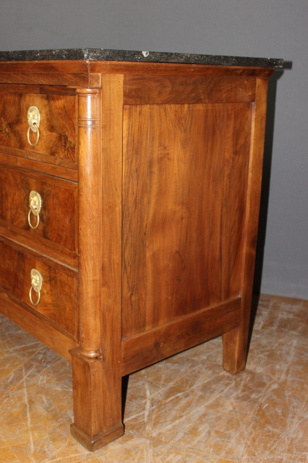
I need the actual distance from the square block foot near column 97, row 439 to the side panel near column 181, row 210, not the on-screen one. around 0.61 m
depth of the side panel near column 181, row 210 around 2.21 m
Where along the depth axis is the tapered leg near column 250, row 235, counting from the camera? around 2.41 m
